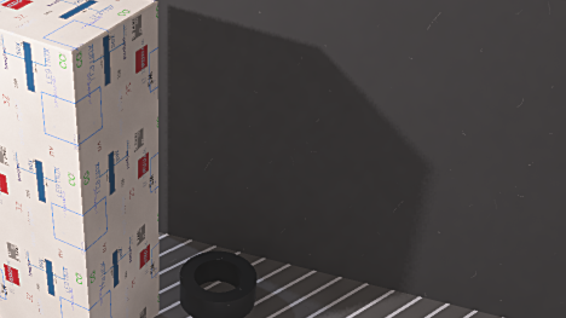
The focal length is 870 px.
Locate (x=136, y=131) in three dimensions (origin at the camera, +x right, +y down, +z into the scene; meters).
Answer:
(-0.078, -0.015, 0.461)

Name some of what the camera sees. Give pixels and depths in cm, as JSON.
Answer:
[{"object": "box", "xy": [67, 162], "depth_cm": 42.4}]

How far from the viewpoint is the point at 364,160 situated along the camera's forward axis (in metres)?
0.550

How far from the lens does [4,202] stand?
1.519 ft

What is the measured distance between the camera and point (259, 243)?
0.608 metres

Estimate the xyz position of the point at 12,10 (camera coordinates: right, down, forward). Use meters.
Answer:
(-0.132, -0.073, 0.420)

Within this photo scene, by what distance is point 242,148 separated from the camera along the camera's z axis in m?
0.570

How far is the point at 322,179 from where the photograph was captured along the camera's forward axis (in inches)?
22.28

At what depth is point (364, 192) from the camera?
1.845 feet

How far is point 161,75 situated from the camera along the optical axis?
0.558 metres

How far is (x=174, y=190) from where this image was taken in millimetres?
604
